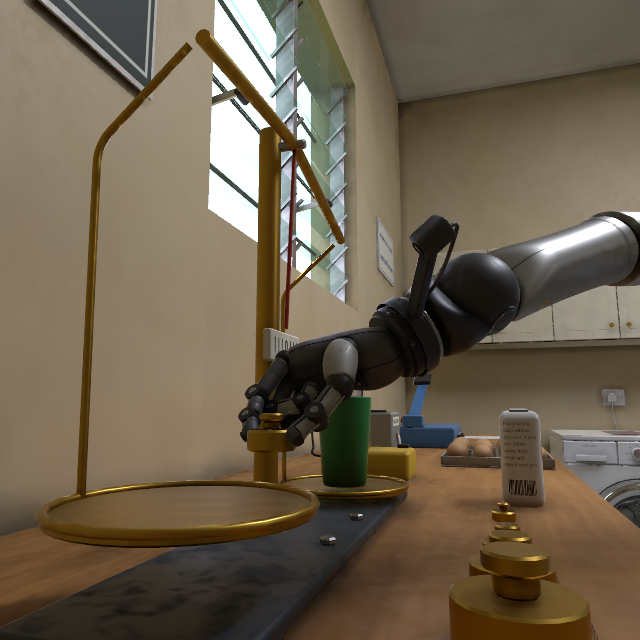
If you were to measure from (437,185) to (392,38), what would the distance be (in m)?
0.887

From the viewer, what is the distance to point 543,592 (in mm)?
286

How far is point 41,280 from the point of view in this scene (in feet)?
2.018

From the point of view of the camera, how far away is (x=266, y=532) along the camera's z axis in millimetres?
276

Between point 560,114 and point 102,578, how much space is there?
3502mm

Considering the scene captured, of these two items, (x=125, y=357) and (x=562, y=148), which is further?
(x=562, y=148)

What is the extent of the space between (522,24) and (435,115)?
2.450 ft

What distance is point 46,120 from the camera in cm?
63.4

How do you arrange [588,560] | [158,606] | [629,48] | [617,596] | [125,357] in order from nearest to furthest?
[158,606] < [617,596] < [588,560] < [125,357] < [629,48]

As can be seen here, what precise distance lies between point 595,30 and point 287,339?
3130 millimetres

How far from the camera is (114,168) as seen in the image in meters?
0.748

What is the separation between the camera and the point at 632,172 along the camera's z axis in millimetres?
3018

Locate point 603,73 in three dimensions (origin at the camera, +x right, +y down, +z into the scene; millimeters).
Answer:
(1662, -1445, 3144)

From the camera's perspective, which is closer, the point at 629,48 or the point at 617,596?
the point at 617,596

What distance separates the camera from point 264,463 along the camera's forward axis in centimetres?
51.4

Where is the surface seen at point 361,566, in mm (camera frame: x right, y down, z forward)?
(33, 199, 432)

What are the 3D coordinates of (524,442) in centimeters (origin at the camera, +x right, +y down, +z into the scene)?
(25.9, 15.5, 67.8)

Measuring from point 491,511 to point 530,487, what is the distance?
6.2 centimetres

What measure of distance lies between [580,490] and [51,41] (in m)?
0.944

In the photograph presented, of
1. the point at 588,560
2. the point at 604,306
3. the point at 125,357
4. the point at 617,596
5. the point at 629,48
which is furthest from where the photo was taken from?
the point at 629,48

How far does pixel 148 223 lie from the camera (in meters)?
0.818

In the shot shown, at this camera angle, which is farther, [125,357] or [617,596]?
[125,357]

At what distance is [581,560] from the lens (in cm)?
44.8
